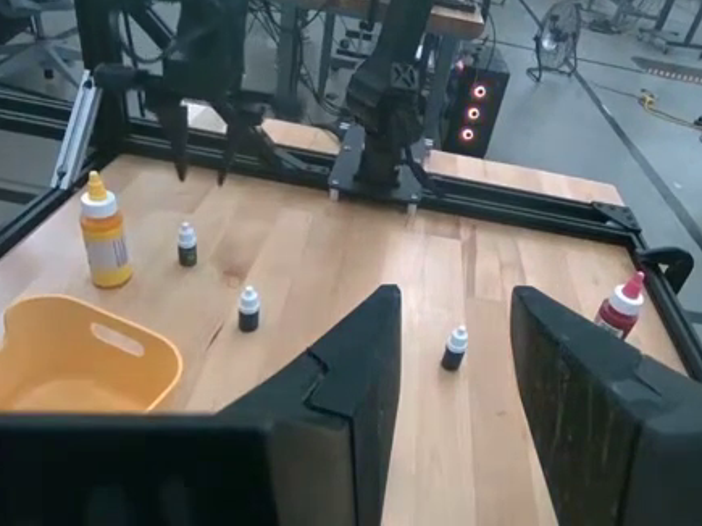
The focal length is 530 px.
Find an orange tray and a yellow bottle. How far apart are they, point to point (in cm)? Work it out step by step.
Orange tray: pixel (78, 362), depth: about 40.5 cm
Yellow bottle: pixel (100, 213), depth: about 46.1 cm
Offset across the image: about 11.9 cm
Depth offset = 46.1 - 40.5 = 5.6 cm
Distance = sqrt(offset across the image^2 + depth offset^2) = sqrt(11.9^2 + 5.6^2) = 13.2 cm
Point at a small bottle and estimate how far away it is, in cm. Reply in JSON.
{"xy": [620, 307], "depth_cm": 48.8}
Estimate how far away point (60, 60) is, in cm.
267.9
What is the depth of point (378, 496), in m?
0.083
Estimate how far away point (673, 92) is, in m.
4.679
